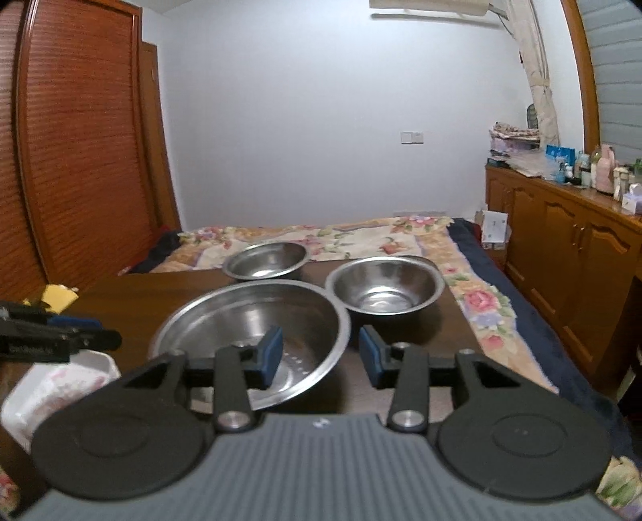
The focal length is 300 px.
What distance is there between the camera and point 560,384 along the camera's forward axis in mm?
440

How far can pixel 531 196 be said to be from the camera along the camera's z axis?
4.270 feet

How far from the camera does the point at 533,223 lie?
1.318 meters

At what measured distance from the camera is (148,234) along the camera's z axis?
4.231 feet

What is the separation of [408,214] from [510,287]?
136.8cm

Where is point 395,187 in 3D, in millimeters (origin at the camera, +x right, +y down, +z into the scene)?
(526, -557, 2060)

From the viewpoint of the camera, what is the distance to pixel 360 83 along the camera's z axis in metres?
1.783

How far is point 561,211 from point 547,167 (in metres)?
0.438

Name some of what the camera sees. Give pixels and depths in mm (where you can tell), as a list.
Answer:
- small bowl [384, 289]: 361 mm
- white floral dish [60, 384]
- large bowl [257, 325]: 299 mm
- deep bowl [266, 261]: 454 mm

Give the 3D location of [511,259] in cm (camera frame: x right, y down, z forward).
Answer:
(120.7, -3.4, 162.9)

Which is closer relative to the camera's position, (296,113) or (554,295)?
(554,295)

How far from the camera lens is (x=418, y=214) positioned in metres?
2.116

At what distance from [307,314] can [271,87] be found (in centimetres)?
207.3

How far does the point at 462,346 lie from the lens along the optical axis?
26.1 cm

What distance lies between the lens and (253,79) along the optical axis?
1.821 meters

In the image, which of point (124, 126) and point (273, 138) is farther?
point (273, 138)

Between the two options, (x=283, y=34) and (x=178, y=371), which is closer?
(x=178, y=371)

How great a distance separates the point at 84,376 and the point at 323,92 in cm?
209.4
